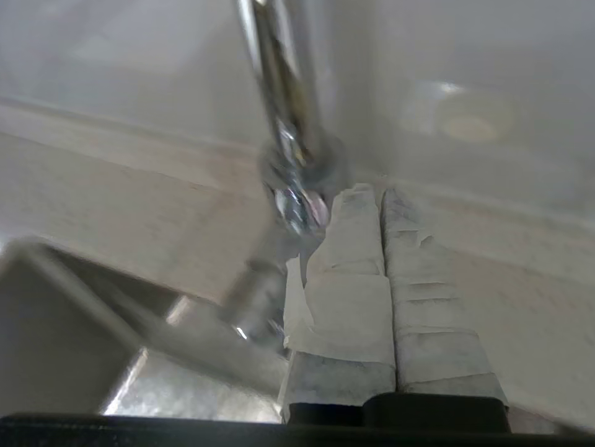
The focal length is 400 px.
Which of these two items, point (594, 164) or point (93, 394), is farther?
point (93, 394)

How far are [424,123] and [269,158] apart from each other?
0.096 m

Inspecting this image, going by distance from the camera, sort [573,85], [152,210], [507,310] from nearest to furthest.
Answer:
[573,85]
[507,310]
[152,210]

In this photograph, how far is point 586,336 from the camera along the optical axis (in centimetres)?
22.6

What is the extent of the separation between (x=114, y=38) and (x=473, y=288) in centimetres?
30.1

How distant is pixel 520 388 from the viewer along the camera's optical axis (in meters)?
0.220

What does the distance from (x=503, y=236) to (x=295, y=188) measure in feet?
0.484

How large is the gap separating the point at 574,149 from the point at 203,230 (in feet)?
0.869

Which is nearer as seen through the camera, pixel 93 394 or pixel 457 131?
pixel 457 131

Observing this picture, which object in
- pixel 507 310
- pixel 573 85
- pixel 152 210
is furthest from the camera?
pixel 152 210

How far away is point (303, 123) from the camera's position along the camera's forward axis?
17.8 centimetres

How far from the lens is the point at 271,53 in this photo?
15.0 centimetres

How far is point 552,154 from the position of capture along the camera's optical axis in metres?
0.206

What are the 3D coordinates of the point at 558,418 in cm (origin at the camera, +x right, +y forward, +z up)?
(14.6, 20.8, -10.9)

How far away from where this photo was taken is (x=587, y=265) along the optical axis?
23.5cm

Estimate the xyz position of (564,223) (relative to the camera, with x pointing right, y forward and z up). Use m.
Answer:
(0.165, 0.230, 0.000)

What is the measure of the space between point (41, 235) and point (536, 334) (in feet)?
1.289

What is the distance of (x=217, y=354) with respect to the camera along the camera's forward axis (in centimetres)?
41.6

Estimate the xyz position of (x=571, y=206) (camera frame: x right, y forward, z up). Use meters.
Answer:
(0.164, 0.222, 0.010)

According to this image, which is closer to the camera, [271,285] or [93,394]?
[271,285]

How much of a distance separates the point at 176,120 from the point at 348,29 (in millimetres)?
174

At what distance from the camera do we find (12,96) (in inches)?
16.10

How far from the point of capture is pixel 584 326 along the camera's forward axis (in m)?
0.229
